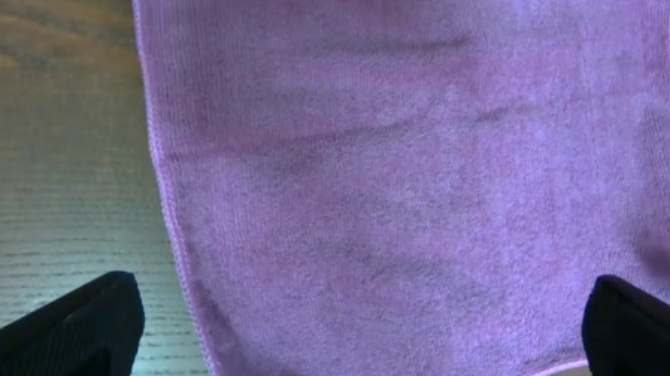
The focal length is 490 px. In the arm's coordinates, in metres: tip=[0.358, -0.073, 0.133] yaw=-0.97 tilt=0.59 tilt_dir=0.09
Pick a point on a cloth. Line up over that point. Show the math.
Cloth: pixel (406, 12)
Where the gripper would land: (261, 212)
Error right in the image ≈ 0.073 m
Error up in the image ≈ 0.104 m
Image right, in the arm's axes = (cos(yaw), sin(yaw)) = (cos(-0.97), sin(-0.97)) = (0.565, -0.825)
Image up, in the arm's axes = (-sin(yaw), cos(yaw)) = (0.825, 0.565)
Move = error right * image right + error up * image up = 0.073 * (0.565, -0.825) + 0.104 * (0.825, 0.565) = (0.127, -0.001) m
Goal = tip + move = (0.358, -0.073) + (0.127, -0.001) = (0.485, -0.074) m
Distance to move = sqrt(0.127^2 + (-0.001)^2) = 0.127 m
Lined up before moving (within 0.02 m)? 0.127 >= 0.02, so no
